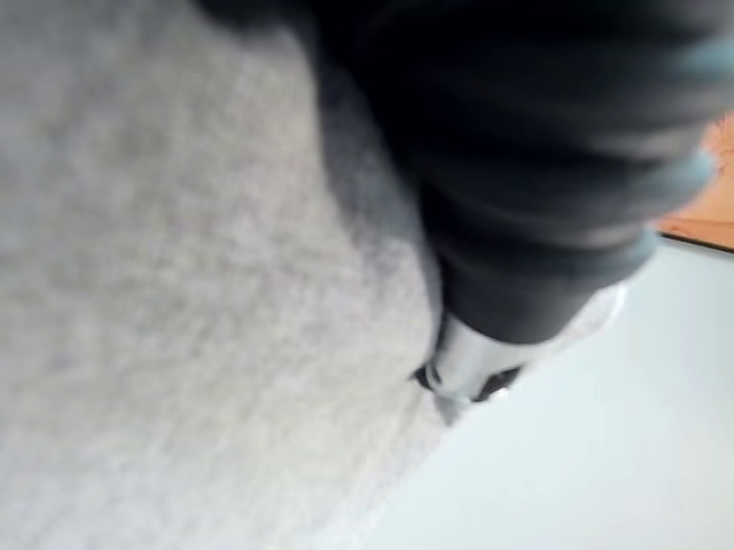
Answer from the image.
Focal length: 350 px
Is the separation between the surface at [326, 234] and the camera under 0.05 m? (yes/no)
no
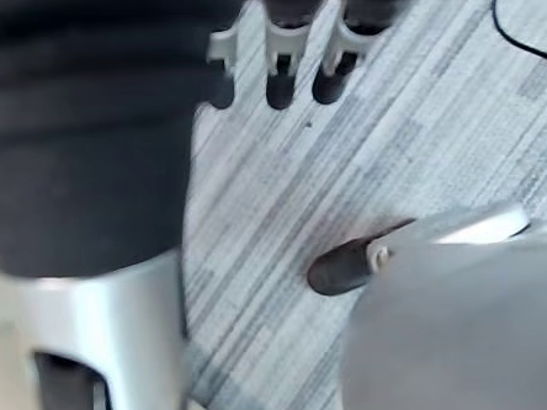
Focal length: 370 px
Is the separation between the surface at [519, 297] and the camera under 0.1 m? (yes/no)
no
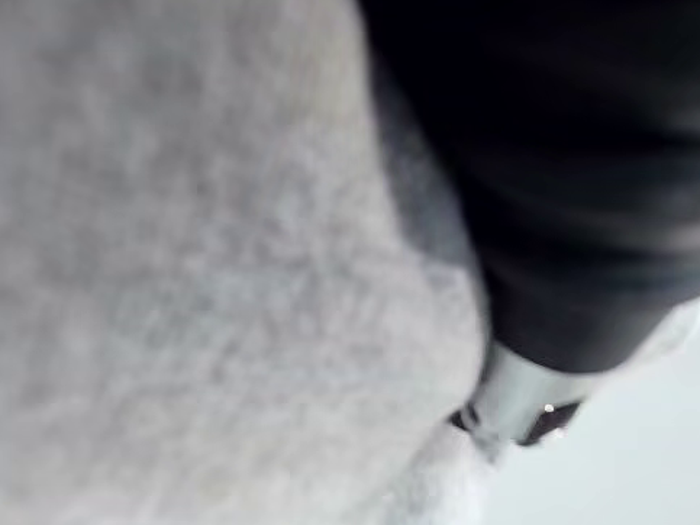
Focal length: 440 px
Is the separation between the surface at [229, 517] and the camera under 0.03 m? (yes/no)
no
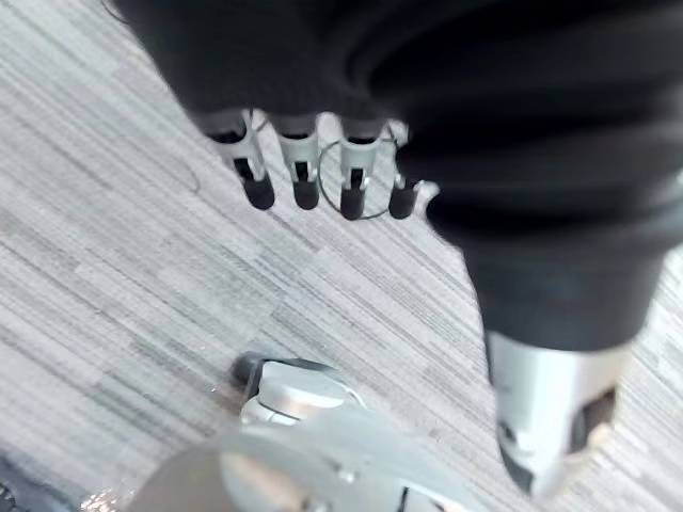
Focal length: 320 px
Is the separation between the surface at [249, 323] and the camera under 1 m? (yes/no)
yes
